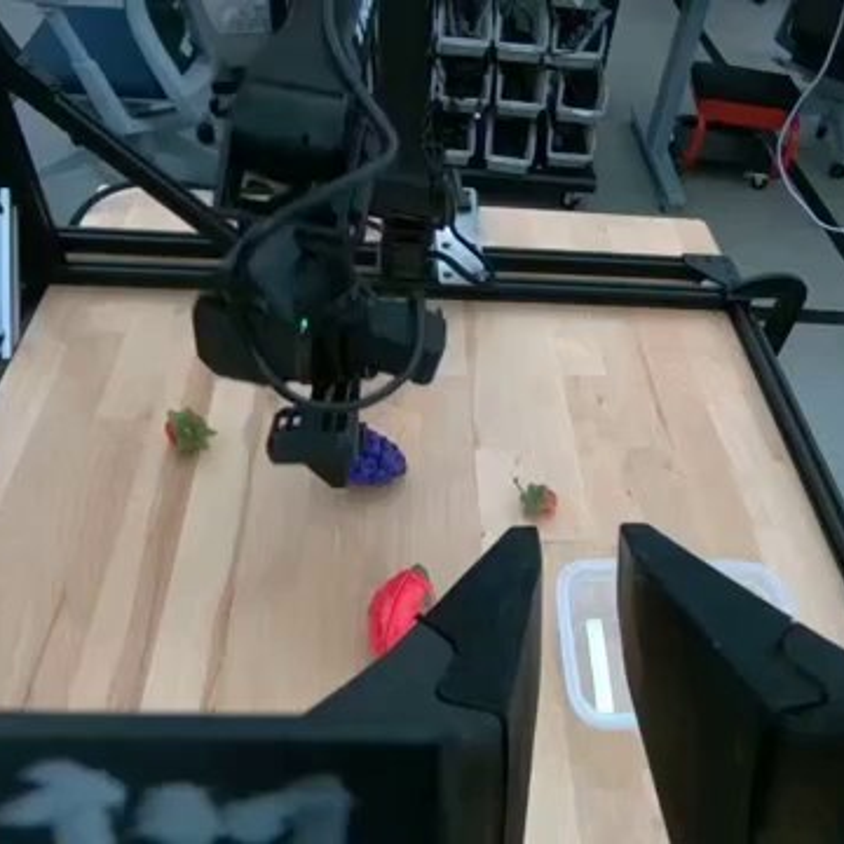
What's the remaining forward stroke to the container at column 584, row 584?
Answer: About 37.5 cm.
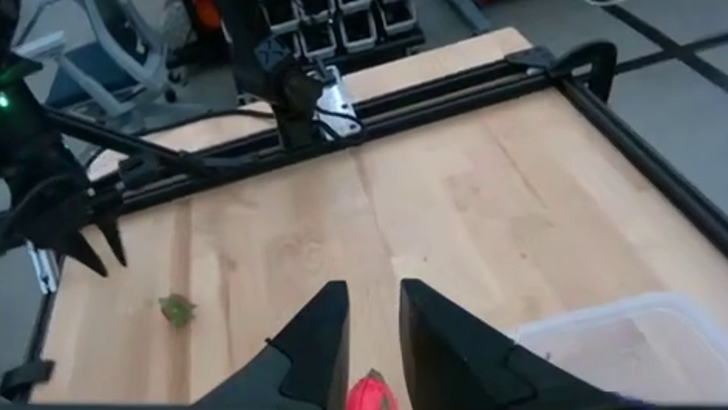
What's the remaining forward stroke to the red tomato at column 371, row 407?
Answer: About 23.1 cm.
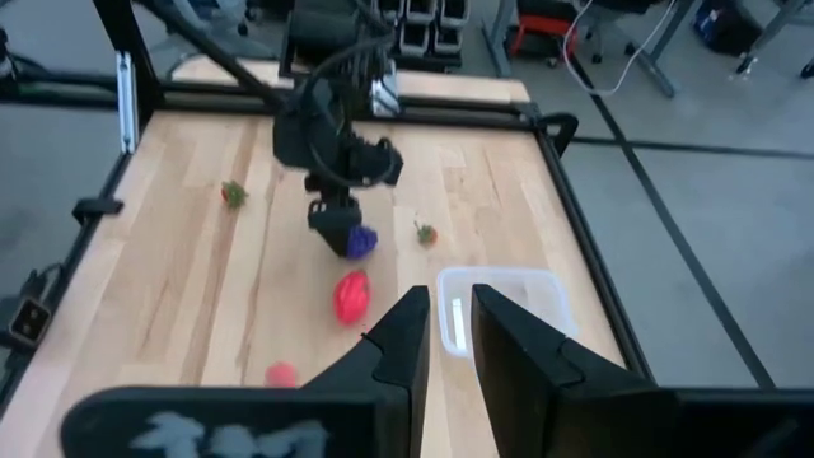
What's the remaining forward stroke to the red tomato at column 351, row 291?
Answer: About 36.1 cm.
